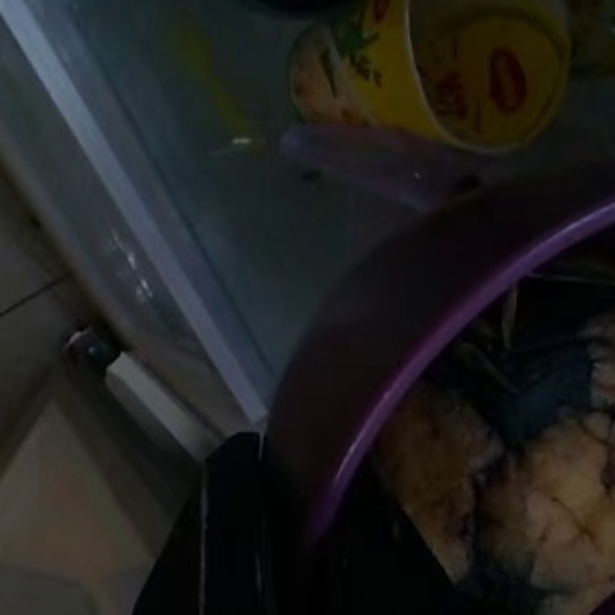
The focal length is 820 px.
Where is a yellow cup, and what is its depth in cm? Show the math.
Position in the image: (453, 55)
Edge pixels: (341, 12), (569, 52)
Size in the image = sqrt((569 - 341)^2 + (52 - 12)^2) = 231 px
Physical size ≈ 8.7 cm
Distance from the camera = focal length * physical size / size in the image = 820 * 8.7 / 231 = 30.9 cm
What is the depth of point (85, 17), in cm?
44.6
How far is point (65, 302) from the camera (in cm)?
72.1
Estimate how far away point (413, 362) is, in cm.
7.8
